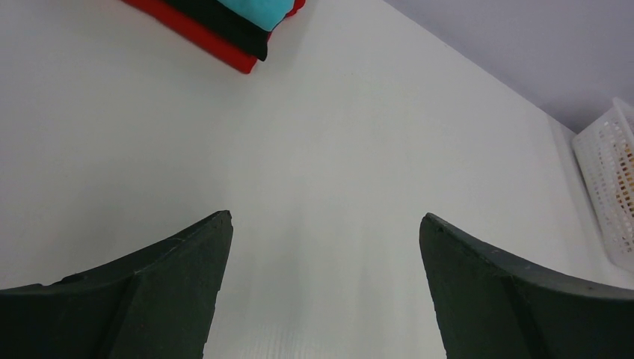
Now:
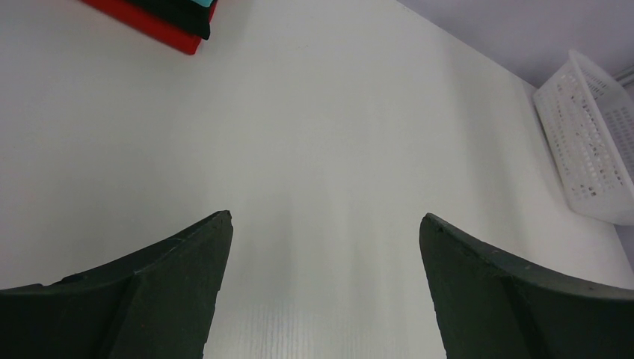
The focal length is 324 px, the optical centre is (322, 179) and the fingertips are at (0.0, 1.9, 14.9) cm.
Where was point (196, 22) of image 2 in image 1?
[255, 44]
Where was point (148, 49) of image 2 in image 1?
[208, 66]
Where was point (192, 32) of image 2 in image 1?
[250, 53]
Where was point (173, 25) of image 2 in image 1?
[235, 46]
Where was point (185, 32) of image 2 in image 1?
[244, 53]
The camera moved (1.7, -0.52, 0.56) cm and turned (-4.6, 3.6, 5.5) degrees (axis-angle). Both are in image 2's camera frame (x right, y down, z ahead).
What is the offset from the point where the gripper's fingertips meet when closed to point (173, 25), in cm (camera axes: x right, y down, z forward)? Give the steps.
In image 1: (235, 46)
Lens distortion: small
With the camera's turn undone = (235, 46) rotated by (4.6, -3.6, -5.5) degrees = (195, 22)
Parallax in x = 195 - 173 = 22 px
Pixels from centre = 195 - 322 = -127 px
Depth = (focal length * move right - pixels from centre * move ahead) / parallax = (324 * 1.7 - (-127) * 0.56) / 22 = (550.8 - (-71.12)) / 22 = 621.92 / 22 = 28.3 cm
Right of the camera: about -13.1 cm
Down from the camera: about -13.6 cm
Offset = (right, down, depth) - fingertips = (-13.1, -13.6, 28.3) - (0.0, 1.9, 14.9) = (-13.1, -15.5, 13.4) cm
Would closing now pinch that exact spot? no
